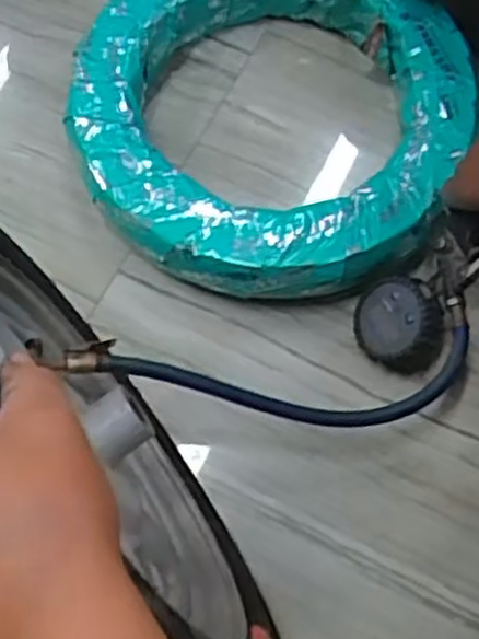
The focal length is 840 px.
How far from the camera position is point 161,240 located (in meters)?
0.677

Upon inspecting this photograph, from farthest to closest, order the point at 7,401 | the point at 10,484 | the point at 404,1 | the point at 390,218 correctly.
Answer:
the point at 404,1 > the point at 390,218 > the point at 7,401 > the point at 10,484

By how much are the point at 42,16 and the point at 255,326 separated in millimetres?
403

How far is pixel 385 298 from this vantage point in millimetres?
683

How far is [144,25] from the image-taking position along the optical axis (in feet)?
2.457

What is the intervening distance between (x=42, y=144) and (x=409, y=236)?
0.360 metres

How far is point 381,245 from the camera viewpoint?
67.9cm

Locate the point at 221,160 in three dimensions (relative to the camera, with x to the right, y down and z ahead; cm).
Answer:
(-1.7, -15.2, 78.9)

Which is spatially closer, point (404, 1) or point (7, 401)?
point (7, 401)

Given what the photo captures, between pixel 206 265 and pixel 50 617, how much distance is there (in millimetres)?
438

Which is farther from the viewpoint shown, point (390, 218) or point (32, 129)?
point (32, 129)

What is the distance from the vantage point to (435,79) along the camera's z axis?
0.727 m

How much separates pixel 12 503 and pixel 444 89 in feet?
1.886

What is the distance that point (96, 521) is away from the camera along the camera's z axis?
0.282 metres

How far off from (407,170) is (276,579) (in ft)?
1.112

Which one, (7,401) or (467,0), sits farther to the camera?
(467,0)

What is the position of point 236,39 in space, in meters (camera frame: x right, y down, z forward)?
(-0.003, -0.287, 0.838)

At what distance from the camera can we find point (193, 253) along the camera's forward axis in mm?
674

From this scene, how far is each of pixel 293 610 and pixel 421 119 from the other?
1.347 feet

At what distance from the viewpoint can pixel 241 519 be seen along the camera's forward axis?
2.194 feet

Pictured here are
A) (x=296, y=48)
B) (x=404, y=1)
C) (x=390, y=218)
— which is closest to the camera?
(x=390, y=218)

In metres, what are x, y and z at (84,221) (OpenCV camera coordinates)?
(-0.141, -0.090, 0.763)

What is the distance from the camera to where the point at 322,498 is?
67.7 centimetres
